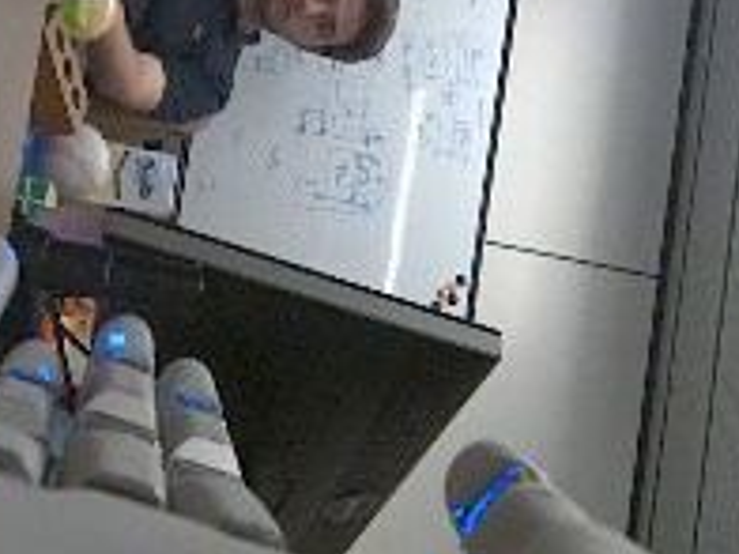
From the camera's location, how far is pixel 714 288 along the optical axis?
2065 mm

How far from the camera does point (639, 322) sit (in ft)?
7.359

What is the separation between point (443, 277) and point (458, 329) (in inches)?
48.66

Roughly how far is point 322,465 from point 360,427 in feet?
0.345

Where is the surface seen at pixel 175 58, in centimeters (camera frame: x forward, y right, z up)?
(137.2, -33.0, 33.6)

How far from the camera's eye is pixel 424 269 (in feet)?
6.322

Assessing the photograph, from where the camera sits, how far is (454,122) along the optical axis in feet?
6.405

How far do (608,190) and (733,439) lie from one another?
2.111 feet

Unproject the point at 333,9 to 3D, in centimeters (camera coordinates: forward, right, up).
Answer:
(142.5, -6.8, 41.9)

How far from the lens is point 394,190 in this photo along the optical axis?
1.907 meters

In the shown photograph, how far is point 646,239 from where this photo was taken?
88.71 inches

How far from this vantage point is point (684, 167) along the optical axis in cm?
224.2

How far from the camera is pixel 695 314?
6.917ft

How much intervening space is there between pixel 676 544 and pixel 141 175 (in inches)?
57.41

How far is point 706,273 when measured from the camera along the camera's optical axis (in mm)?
2096

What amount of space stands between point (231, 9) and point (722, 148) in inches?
51.09

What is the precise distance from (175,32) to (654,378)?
4.895 feet

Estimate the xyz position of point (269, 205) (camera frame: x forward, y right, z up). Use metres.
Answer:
(1.824, -0.228, 0.144)
